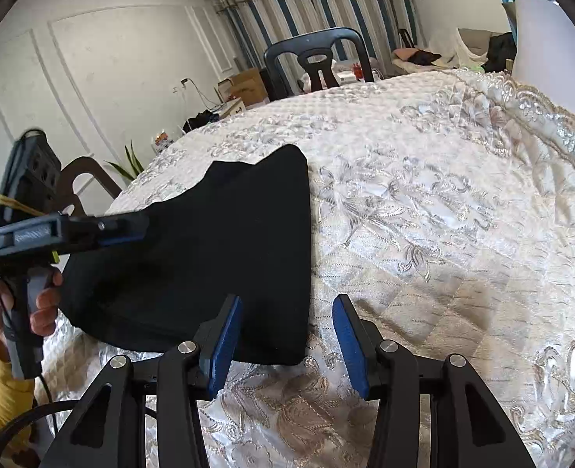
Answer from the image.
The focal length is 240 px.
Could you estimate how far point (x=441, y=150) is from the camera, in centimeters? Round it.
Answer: Around 19 centimeters.
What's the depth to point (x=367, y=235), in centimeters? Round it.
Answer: Roughly 15 centimeters from the viewpoint.
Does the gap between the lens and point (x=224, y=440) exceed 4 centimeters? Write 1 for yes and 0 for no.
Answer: 1
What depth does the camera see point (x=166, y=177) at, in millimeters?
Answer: The depth is 395 millimeters.
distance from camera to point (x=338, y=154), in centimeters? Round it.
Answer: About 24 centimeters.
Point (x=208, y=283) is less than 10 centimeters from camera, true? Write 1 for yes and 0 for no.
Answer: 0
